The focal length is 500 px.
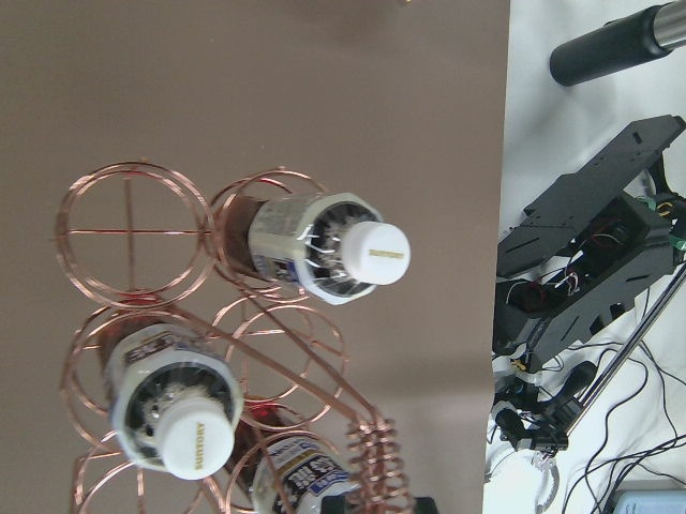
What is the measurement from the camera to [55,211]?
1.745ft

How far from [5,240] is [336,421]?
0.44 metres

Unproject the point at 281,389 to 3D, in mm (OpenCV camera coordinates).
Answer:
(-79, 164, 633)

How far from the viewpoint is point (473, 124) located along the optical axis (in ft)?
2.31

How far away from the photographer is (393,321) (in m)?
0.68

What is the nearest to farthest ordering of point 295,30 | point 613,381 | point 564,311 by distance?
point 295,30 < point 564,311 < point 613,381

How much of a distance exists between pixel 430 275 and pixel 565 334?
280mm

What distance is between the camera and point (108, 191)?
0.55m

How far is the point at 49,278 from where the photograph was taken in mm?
534

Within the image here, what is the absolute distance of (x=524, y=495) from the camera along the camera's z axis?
105.4 cm

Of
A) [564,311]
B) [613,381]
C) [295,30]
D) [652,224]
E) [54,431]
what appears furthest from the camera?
[613,381]

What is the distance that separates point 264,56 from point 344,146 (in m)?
0.14

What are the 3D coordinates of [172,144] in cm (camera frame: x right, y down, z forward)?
(-19.5, -13.2, 56.9)

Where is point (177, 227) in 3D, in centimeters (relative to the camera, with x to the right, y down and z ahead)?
(-19.2, -3.7, 57.7)

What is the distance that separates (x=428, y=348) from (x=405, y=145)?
28.4cm

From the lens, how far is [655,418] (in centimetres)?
117.5

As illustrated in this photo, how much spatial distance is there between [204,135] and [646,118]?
838mm

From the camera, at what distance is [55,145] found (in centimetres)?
52.8

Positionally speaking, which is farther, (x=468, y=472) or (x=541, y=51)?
(x=541, y=51)

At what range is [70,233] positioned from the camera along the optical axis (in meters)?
0.53

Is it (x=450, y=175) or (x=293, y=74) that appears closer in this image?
(x=293, y=74)

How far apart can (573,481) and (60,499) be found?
101.9 cm

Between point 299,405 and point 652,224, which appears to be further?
point 652,224
